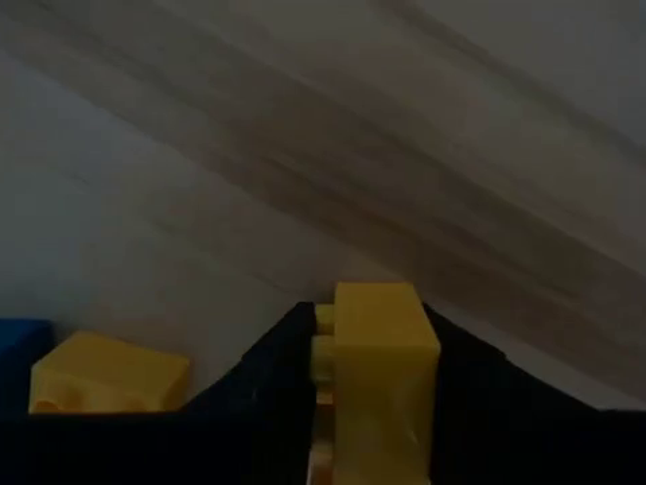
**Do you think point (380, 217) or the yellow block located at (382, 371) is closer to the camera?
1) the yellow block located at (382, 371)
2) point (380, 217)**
1

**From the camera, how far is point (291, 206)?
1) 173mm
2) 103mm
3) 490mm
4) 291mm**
2

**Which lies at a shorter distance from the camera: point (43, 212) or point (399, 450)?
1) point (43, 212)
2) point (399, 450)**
2

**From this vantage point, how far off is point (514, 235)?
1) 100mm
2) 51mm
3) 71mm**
1

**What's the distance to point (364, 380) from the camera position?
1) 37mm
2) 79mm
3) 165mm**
2

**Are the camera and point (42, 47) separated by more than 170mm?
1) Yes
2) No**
2

